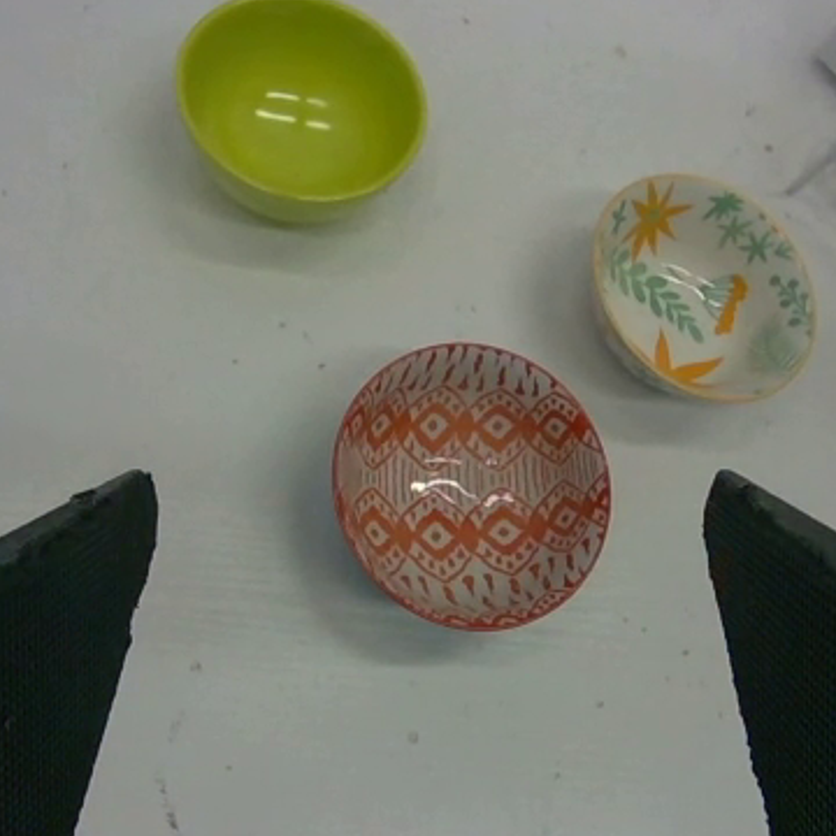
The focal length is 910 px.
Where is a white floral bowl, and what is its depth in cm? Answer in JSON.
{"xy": [704, 300], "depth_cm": 48.2}
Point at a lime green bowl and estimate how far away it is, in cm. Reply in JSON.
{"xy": [298, 91], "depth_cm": 43.7}
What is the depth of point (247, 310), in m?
0.41
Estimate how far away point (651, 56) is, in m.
0.55
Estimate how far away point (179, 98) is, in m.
0.38
